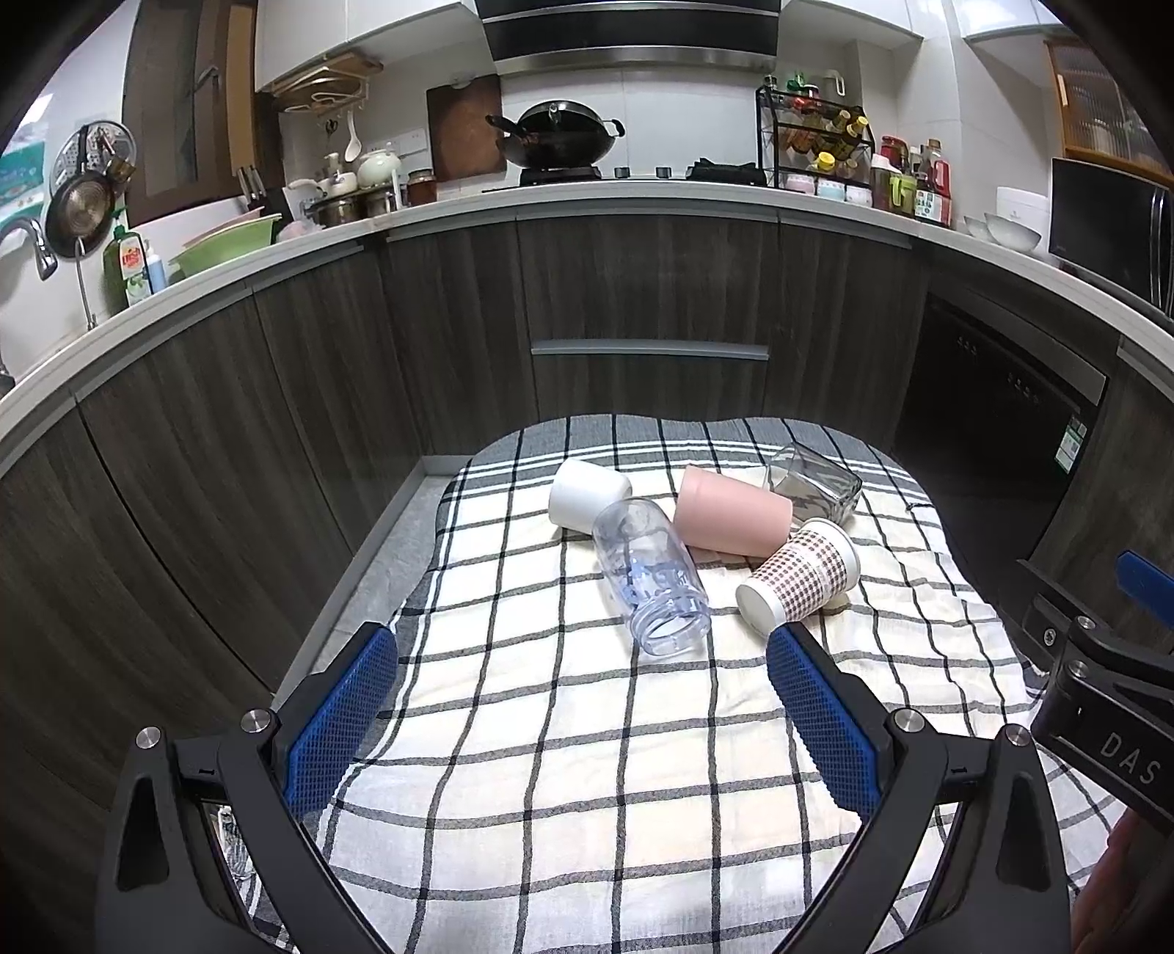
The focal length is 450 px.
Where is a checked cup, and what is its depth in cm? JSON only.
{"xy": [799, 579], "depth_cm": 31.6}
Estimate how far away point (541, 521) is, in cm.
47.1
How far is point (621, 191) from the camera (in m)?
0.798
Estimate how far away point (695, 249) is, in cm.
88.0
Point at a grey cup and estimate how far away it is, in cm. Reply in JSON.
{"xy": [819, 483], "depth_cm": 45.9}
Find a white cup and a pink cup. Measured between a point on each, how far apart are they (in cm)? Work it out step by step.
White cup: pixel (587, 494), depth ≈ 41.1 cm
Pink cup: pixel (729, 517), depth ≈ 38.1 cm
Gap across the image ≈ 12.6 cm
Depth gap = 41.1 − 38.1 = 3.0 cm
Total distance = √(gap across the image² + depth gap²) = √(12.6² + 3.0²) = 13.0 cm
